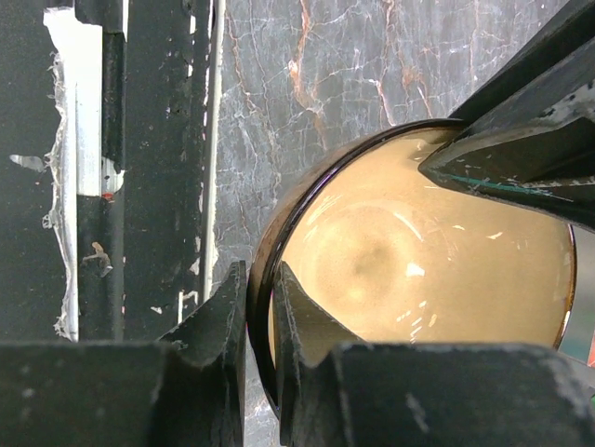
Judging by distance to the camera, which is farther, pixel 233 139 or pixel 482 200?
pixel 233 139

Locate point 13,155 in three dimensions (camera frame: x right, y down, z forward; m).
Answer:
(-0.108, -0.026, 0.144)

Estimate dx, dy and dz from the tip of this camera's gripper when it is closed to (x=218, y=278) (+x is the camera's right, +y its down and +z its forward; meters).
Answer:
(-0.030, 0.013, 0.066)

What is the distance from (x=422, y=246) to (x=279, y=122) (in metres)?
0.10

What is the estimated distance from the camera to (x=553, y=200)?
128 millimetres

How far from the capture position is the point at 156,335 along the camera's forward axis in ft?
0.65

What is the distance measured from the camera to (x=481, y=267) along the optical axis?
18.4cm

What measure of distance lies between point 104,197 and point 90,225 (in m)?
0.01

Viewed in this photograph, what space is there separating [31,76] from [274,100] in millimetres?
113

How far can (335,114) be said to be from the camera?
0.786ft

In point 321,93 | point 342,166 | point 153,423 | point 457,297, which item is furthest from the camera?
point 321,93

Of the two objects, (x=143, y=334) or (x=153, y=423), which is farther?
(x=143, y=334)

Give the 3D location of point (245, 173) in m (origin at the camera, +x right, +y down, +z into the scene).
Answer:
(-0.028, -0.026, 0.212)

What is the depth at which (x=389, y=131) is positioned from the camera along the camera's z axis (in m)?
0.13

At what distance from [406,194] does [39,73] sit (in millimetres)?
155

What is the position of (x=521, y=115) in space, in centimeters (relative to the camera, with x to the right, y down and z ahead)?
(5.9, -2.9, 11.1)

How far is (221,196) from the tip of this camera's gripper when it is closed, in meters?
0.07

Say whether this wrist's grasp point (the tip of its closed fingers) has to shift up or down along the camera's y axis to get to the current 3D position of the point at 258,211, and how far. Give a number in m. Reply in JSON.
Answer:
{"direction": "up", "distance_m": 0.024}

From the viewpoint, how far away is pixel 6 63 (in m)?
0.14

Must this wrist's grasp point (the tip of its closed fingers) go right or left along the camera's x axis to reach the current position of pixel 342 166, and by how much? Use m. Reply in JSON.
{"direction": "right", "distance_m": 0.026}

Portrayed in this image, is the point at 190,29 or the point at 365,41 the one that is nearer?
the point at 190,29

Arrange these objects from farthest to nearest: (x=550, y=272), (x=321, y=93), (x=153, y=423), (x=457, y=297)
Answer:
(x=321, y=93)
(x=457, y=297)
(x=550, y=272)
(x=153, y=423)

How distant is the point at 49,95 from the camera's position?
14.8 cm

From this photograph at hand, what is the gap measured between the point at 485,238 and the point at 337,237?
6.3 cm

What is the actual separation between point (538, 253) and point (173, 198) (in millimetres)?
160

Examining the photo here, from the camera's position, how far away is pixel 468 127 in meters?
0.14

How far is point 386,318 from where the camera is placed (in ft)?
0.64
